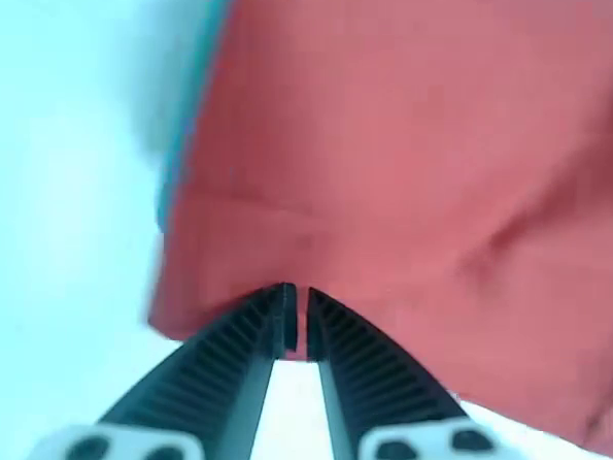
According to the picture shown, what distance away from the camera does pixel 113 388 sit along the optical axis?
0.23 meters

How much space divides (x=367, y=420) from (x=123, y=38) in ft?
0.55

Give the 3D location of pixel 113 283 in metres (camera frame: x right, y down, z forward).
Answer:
(-0.088, 0.024, 0.215)

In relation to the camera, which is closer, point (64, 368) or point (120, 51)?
point (120, 51)

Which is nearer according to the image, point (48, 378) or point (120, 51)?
point (120, 51)

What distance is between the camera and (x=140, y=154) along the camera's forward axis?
19.7cm

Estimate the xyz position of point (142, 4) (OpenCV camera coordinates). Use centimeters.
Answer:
(-6.2, -8.5, 17.9)

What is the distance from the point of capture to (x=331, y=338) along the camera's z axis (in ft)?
0.36

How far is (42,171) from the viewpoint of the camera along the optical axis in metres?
0.20

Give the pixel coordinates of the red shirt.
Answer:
[415,141]

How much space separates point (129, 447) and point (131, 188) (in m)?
0.15

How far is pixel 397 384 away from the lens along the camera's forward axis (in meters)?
0.09

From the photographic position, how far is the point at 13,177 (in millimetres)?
199

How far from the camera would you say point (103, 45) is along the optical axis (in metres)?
0.18

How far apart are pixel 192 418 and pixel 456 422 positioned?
4.7 cm

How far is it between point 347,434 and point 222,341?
1.49 inches

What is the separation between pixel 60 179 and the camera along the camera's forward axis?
200mm

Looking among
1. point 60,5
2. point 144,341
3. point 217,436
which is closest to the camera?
point 217,436
